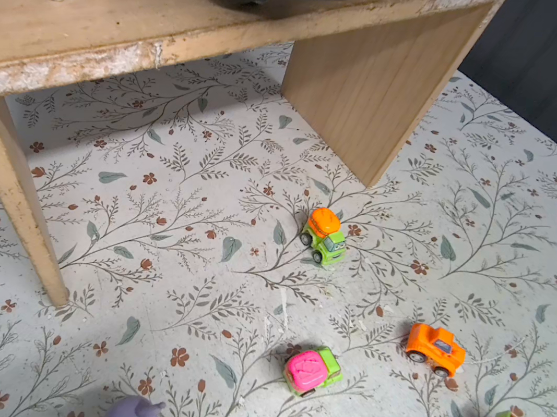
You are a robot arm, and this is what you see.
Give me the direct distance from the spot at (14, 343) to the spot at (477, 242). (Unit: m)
0.504 metres
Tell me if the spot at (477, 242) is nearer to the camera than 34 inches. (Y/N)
Y
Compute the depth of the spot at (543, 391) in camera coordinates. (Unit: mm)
378 millimetres
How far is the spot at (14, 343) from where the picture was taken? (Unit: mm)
245 millimetres
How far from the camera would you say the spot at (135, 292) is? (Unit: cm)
30.7 centimetres
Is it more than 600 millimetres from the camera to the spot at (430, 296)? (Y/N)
N
